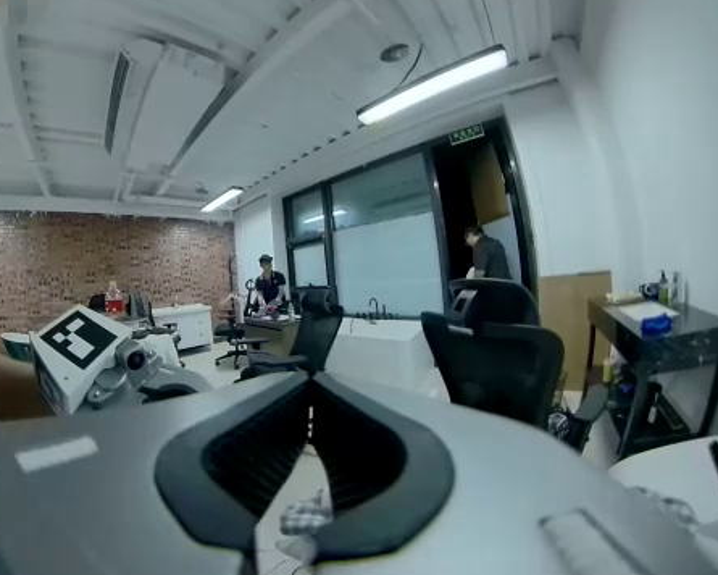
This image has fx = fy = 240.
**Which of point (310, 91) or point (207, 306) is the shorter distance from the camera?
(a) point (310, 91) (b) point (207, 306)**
a

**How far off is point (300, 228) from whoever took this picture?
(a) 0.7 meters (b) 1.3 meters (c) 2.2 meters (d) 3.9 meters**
d

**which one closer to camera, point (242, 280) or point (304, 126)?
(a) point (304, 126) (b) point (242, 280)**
a

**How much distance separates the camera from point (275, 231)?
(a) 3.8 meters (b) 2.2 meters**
a

